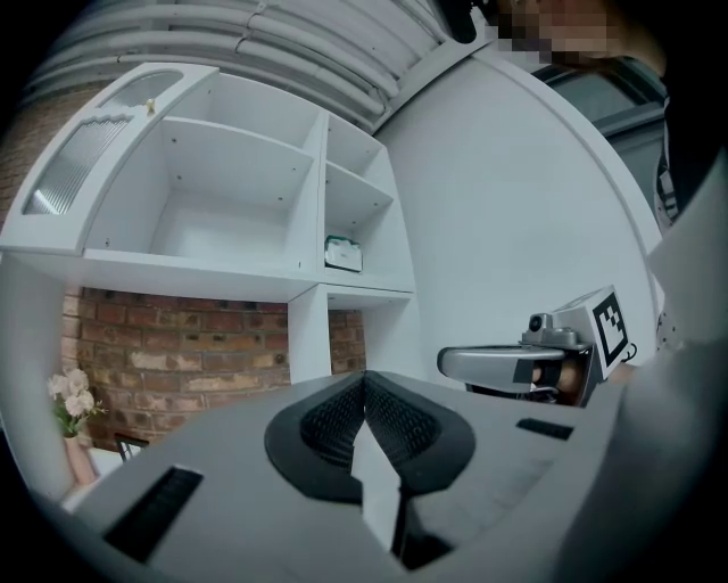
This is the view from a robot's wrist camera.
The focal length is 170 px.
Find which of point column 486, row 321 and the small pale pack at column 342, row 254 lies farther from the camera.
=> It's point column 486, row 321.
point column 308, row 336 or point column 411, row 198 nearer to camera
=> Point column 308, row 336 is nearer the lens.
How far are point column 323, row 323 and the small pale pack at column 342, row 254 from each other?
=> Just about 5.6 in.
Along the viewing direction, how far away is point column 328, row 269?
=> Maybe 12.4 in.
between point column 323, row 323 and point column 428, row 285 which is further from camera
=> It would be point column 428, row 285.
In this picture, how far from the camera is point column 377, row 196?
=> About 20.0 in from the camera.
